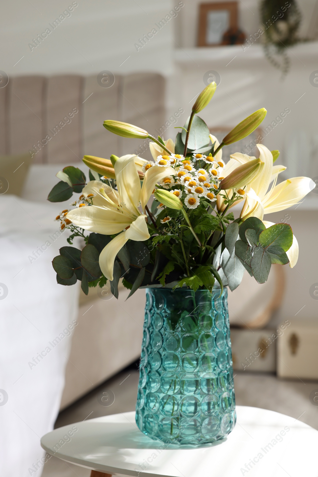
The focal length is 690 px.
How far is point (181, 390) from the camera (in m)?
1.105
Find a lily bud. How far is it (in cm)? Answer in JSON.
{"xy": [245, 127], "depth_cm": 109.8}
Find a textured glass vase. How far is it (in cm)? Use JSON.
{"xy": [186, 368], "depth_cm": 110.9}
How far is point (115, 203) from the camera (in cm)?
109.4
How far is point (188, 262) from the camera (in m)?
1.114
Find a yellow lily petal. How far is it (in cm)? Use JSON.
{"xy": [99, 219], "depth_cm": 106.5}
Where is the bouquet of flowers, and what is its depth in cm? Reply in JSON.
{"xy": [177, 212], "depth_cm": 104.7}
